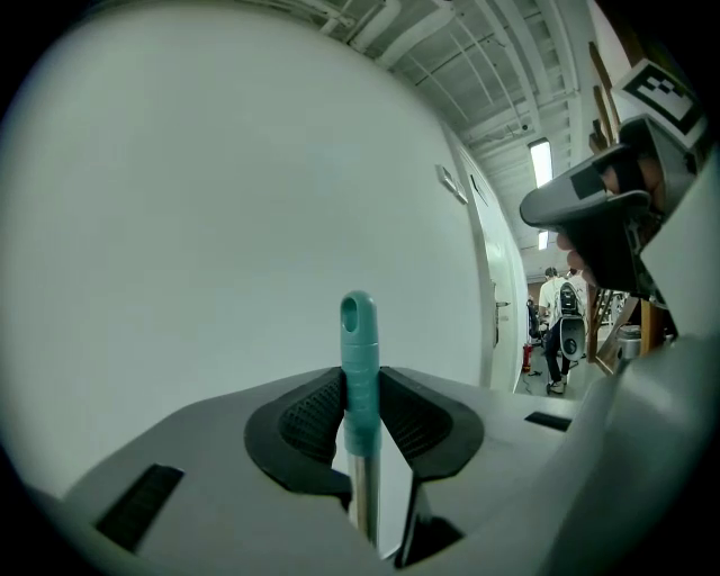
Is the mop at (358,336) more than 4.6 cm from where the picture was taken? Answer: yes
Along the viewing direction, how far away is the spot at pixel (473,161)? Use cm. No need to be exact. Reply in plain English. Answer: 111 cm.
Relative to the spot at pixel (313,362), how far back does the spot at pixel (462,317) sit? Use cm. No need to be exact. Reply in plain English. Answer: Around 27 cm deeper.
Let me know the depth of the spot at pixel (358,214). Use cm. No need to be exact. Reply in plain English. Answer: It's roughly 25 cm from the lens.
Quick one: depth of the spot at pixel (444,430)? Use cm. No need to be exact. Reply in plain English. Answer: Its depth is about 5 cm.
